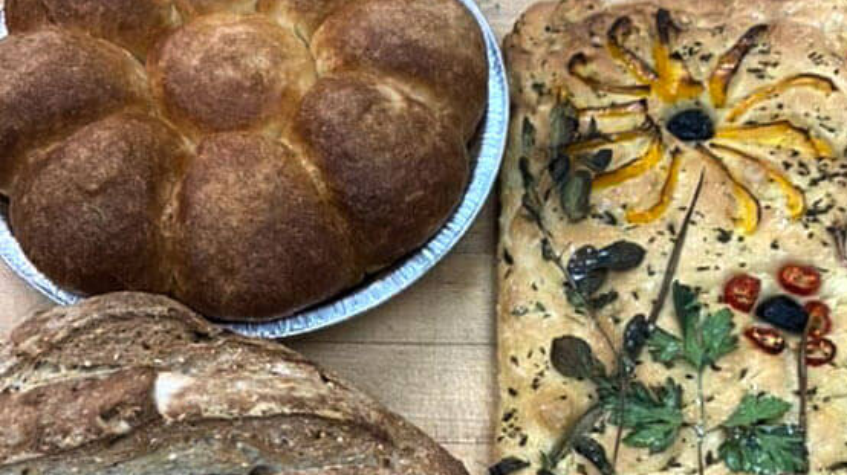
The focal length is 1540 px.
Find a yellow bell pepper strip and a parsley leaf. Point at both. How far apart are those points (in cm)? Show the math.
Yellow bell pepper strip: pixel (775, 136), depth ~ 73.7 cm
Parsley leaf: pixel (693, 333), depth ~ 69.2 cm
Difference in the image plane ~ 10.5 cm
Depth difference = 73.7 - 69.2 = 4.5 cm
Straight-line distance = sqrt(difference in the image plane**2 + depth difference**2) = sqrt(10.5**2 + 4.5**2) = 11.4 cm
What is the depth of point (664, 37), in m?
0.767
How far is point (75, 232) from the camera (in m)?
0.669
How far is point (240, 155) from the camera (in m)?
0.673
